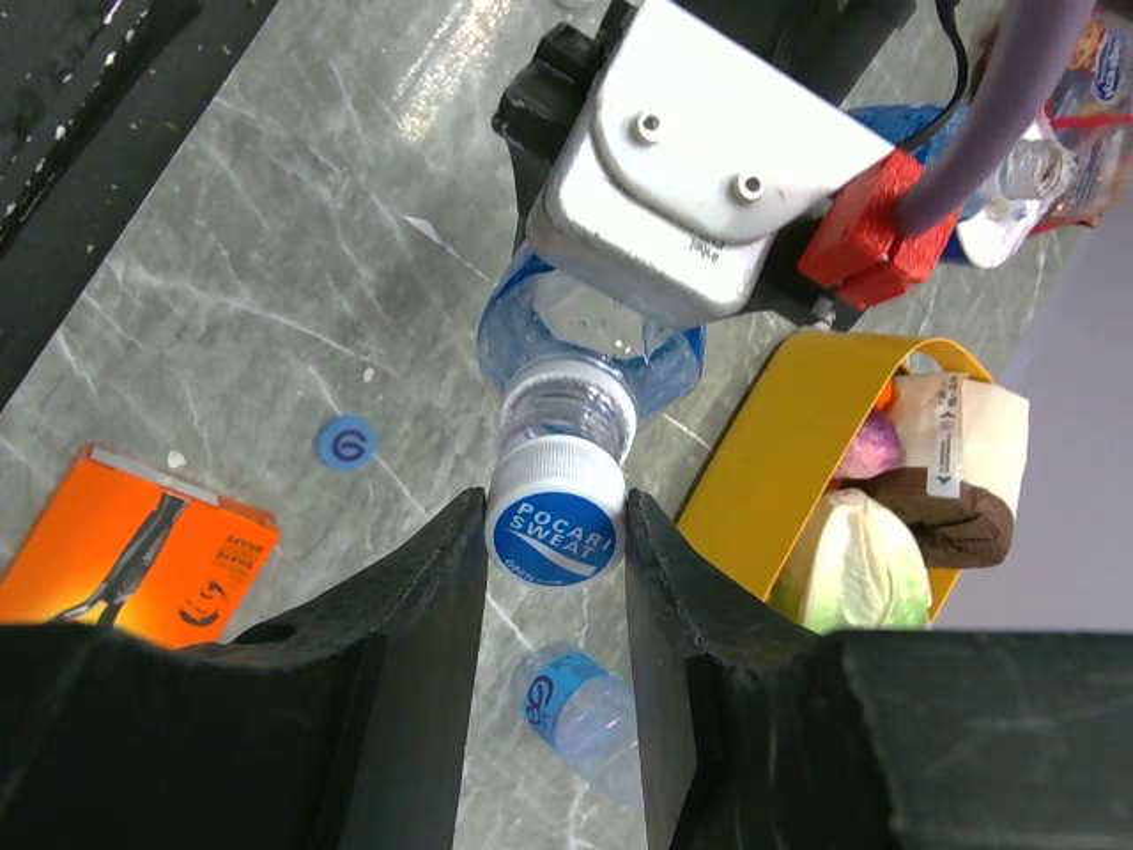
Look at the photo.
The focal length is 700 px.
Operator: Which side edge of the image is the yellow basket at pixel <753, 461> not close to, left or right?
Robot: left
Operator: Imagine looking back at the camera from the far side of the scene. Would the loose cap at pixel <349, 445> be on your left or right compared to the bottle at pixel <570, 417>?
Robot: right
